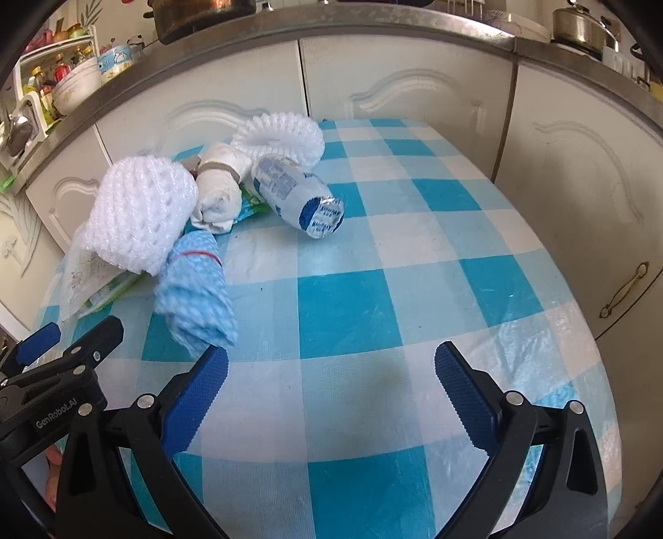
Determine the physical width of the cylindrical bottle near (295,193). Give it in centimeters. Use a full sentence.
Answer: The cylindrical bottle near (295,193) has a width of 3.8 centimetres.
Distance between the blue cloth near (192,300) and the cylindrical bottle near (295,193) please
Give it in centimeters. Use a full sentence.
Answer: The Euclidean distance from the blue cloth near (192,300) to the cylindrical bottle near (295,193) measures 9.7 centimetres.
